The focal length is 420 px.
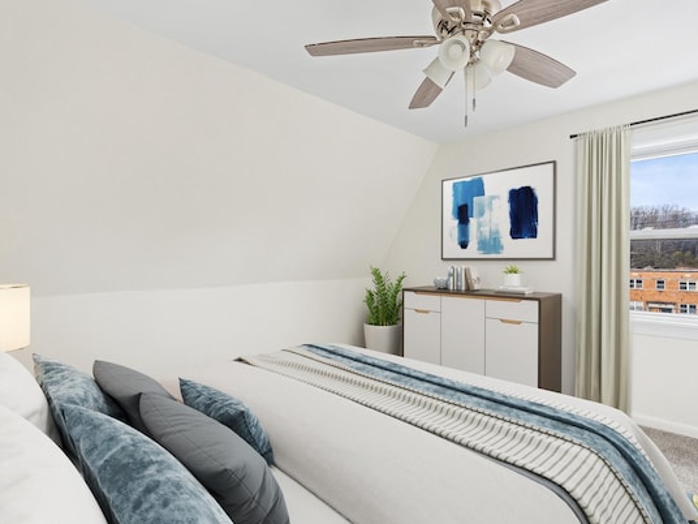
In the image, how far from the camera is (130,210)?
9.36ft

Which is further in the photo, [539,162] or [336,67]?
[539,162]

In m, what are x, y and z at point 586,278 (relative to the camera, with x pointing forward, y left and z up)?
(3.45, -1.91, -0.13)

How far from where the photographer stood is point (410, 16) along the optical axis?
2137mm

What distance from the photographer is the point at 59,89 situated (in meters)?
2.18

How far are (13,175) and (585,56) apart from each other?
3375mm

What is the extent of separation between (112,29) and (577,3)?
2.12 m

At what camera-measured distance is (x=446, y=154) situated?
449cm

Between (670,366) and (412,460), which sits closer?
(412,460)

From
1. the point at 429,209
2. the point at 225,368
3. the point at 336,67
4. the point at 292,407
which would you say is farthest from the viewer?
the point at 429,209

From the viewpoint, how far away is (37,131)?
224cm

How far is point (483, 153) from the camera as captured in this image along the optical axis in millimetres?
4168

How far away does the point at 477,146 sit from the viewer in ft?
13.8

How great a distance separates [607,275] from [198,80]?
3.24m

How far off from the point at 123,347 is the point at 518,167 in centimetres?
366

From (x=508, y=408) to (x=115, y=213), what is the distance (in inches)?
103

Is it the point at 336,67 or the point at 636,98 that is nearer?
the point at 336,67

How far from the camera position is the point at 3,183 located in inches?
90.3

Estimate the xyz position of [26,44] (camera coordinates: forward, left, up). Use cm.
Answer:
(199, 153, 102)

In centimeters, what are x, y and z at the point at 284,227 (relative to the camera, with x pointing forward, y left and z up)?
(387, 59, 31)

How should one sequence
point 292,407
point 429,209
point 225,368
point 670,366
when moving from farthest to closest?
point 429,209 → point 670,366 → point 225,368 → point 292,407

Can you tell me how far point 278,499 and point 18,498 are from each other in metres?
0.55

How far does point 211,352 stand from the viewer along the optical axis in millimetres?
3690
